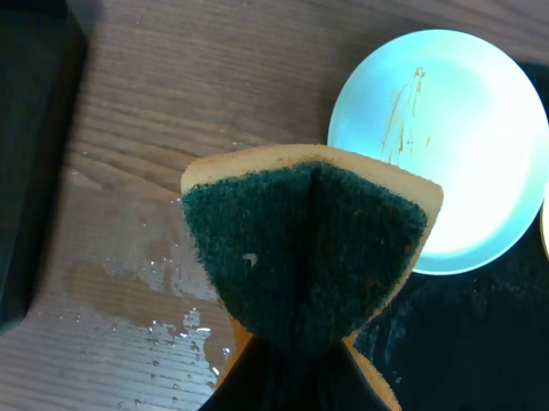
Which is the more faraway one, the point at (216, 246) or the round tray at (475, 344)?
It would be the round tray at (475, 344).

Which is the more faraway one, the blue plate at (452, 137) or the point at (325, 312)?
It would be the blue plate at (452, 137).

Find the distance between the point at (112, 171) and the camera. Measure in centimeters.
The camera is 30.6 centimeters from the point at (112, 171).

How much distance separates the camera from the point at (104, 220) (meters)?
0.301 meters or so.

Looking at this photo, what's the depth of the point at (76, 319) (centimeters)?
It's roughly 29.2 centimeters from the lens.

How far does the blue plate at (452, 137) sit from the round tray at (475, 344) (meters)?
It's about 0.169 meters.

